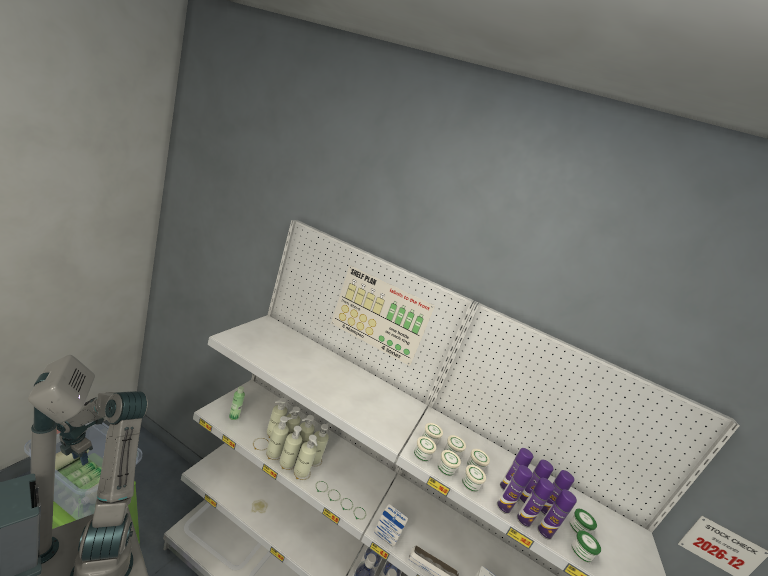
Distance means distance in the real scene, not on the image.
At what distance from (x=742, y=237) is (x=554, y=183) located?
56.6 centimetres

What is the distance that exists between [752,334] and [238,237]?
2094 millimetres

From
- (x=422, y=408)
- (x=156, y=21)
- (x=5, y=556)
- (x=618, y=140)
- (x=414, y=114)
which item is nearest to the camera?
(x=5, y=556)

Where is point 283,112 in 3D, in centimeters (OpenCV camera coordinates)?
(-45.5, -79.5, 166.8)

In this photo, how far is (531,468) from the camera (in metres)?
1.433

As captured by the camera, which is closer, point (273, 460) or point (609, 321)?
point (609, 321)

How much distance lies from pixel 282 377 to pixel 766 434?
1.658m

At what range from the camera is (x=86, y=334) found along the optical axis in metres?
2.019

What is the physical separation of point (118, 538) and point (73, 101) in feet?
5.467

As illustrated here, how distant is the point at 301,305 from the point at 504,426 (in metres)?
1.045

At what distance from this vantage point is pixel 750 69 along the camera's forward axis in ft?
2.478

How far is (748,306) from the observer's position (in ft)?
3.773

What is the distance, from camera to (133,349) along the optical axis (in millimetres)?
2337

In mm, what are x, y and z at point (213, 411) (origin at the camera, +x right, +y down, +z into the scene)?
(-784, 568, 1694)

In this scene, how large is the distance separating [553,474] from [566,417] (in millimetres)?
253

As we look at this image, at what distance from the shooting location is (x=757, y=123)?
990mm

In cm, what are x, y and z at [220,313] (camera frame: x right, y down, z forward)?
(-91.4, 14.3, 205.9)

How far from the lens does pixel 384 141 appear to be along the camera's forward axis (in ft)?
4.951

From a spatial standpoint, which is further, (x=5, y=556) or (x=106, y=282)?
(x=106, y=282)

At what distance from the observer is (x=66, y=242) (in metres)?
1.739

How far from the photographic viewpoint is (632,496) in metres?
1.347

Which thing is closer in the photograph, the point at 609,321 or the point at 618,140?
the point at 618,140

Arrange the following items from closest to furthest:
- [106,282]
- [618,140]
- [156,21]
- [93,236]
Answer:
[618,140] → [156,21] → [93,236] → [106,282]
